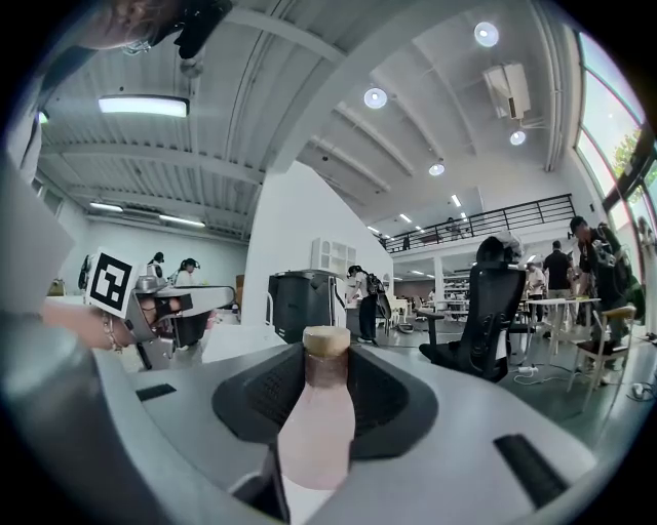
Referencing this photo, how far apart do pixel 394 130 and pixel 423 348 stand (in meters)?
6.309

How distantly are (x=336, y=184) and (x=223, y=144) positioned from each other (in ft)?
18.861

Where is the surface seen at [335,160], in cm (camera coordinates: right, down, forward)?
(25.6, -410.3, 537.1)

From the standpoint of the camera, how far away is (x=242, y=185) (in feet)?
7.827

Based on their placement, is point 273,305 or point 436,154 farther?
point 436,154

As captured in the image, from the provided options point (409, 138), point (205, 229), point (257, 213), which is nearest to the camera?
point (257, 213)

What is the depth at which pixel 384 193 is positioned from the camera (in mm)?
7089

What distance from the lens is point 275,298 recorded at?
5.406 feet

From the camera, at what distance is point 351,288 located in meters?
2.902

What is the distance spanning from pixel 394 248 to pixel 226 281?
6.970 metres

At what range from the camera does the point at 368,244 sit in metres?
3.981

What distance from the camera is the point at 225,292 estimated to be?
19.9cm

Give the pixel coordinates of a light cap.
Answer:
(326, 340)

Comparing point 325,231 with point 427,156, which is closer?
point 325,231

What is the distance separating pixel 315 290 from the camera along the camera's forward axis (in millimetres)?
1431

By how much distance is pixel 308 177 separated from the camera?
121.55 inches

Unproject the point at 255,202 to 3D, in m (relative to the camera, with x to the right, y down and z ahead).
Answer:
(-1.341, -1.142, 2.550)

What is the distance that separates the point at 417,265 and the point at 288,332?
21.770ft
